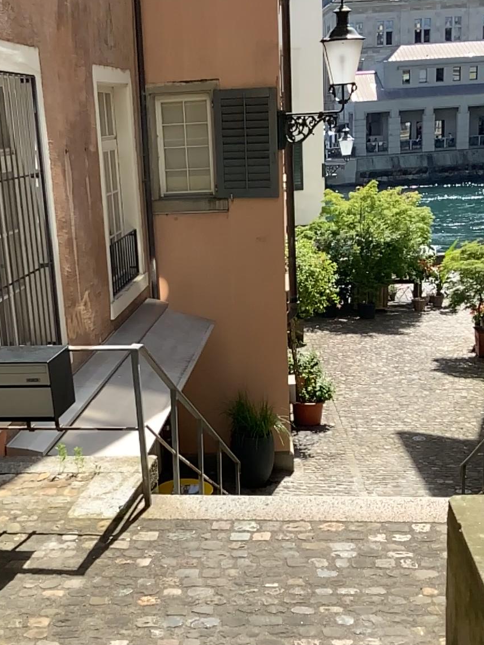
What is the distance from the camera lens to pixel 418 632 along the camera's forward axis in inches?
137

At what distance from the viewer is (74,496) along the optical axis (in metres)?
4.85

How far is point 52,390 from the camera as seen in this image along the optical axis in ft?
14.7

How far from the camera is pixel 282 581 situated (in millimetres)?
3912

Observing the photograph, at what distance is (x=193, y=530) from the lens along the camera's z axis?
4426mm

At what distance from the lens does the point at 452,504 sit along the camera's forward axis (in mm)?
3011

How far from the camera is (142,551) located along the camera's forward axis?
4.22m

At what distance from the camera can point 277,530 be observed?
441cm

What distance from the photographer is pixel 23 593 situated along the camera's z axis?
153 inches
